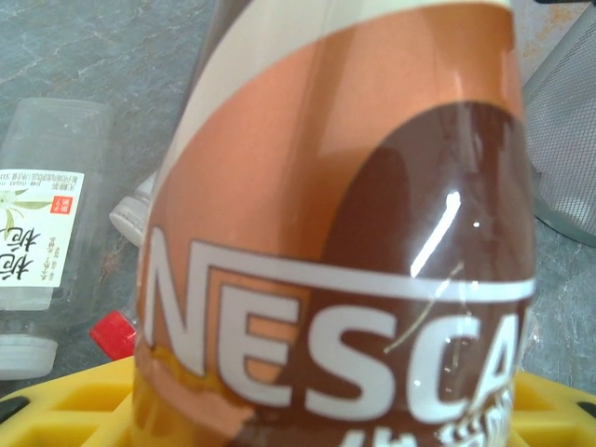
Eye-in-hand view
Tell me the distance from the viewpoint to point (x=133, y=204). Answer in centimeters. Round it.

The camera is 25 centimeters from point (x=133, y=204).

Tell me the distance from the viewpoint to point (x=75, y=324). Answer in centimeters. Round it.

The camera is 24 centimeters from point (x=75, y=324).

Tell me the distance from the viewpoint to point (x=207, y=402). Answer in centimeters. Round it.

The camera is 5 centimeters from point (x=207, y=402).

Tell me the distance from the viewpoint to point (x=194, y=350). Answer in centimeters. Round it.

The camera is 5 centimeters from point (x=194, y=350).

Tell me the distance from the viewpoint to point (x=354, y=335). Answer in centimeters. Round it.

The camera is 5 centimeters from point (x=354, y=335).

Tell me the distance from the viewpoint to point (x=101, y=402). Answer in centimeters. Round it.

The camera is 6 centimeters from point (x=101, y=402).

